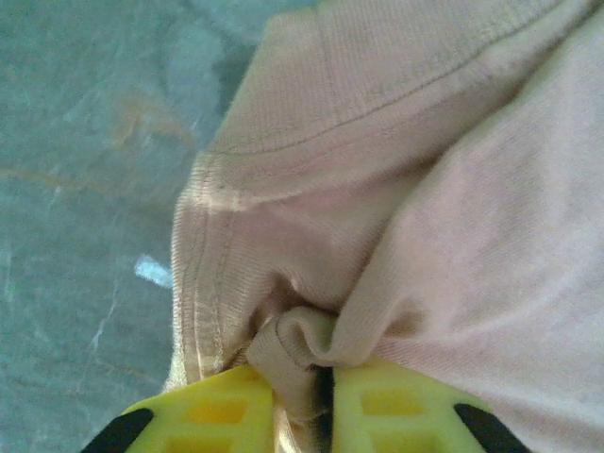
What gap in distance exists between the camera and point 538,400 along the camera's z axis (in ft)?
0.34

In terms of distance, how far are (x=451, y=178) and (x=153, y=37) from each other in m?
0.07

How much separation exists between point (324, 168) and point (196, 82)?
0.03 metres

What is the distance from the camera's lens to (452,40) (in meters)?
0.07

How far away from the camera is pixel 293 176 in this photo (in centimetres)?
7.6

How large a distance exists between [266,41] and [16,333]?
93mm

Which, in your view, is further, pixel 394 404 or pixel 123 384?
pixel 123 384

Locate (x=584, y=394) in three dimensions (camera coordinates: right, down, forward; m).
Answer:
(0.079, 0.046, 0.102)

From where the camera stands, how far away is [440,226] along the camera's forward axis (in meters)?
0.08

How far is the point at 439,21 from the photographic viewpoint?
7.3 centimetres

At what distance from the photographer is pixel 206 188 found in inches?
2.97

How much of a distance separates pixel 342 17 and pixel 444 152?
3.5 centimetres

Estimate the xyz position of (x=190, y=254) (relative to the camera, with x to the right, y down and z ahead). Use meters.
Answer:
(-0.023, 0.006, 0.079)

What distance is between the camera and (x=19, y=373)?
9.7cm

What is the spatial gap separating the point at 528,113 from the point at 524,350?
60mm

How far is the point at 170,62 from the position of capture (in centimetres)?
7.3

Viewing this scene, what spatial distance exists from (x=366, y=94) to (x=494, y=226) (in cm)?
4.1

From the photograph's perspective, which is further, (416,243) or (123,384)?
(123,384)

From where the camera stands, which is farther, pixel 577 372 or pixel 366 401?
pixel 577 372

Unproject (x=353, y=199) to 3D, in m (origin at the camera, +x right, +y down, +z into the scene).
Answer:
(0.012, -0.006, 0.080)

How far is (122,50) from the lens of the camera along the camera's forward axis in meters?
0.07
